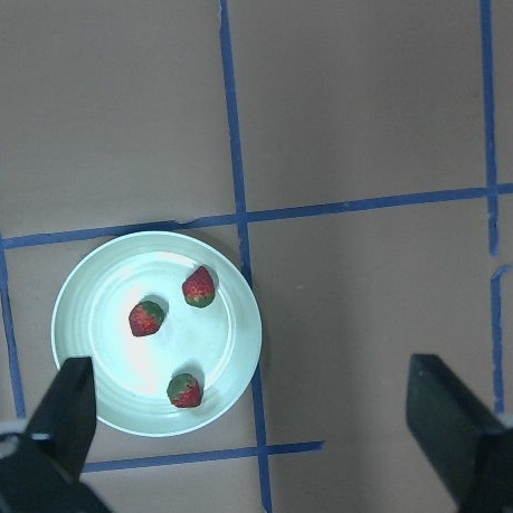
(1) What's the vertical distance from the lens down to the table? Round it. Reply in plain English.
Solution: The camera is at 50 cm.
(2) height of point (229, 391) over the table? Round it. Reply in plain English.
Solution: Its height is 2 cm.
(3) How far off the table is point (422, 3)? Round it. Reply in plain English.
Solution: Its height is 0 cm.
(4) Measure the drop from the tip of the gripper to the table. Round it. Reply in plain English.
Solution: The tips are 35 cm up.
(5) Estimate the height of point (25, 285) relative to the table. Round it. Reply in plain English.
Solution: It's 0 cm up.
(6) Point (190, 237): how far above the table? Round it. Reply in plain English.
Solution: It's 2 cm up.
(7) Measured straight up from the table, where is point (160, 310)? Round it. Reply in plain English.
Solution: Its height is 2 cm.
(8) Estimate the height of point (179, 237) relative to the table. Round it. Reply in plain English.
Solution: Its height is 2 cm.
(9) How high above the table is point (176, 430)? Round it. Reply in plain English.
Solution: It's 2 cm up.
